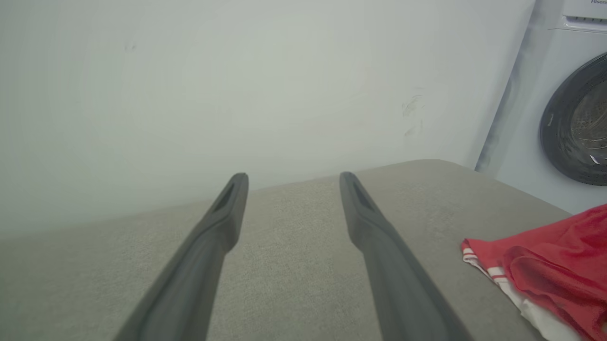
From where the picture was taken, the surface at (x=297, y=226) is about 34 cm away.
From where the picture was taken, the garment at pixel (x=550, y=265) is about 24 cm away.
From where the picture was taken, the surface at (x=178, y=198) is about 55 cm away.
From where the picture was taken, the surface at (x=467, y=188) is about 46 cm away.
From where the picture was taken, the surface at (x=216, y=321) is about 21 cm away.
From where the picture was taken, the surface at (x=290, y=240) is about 31 cm away.
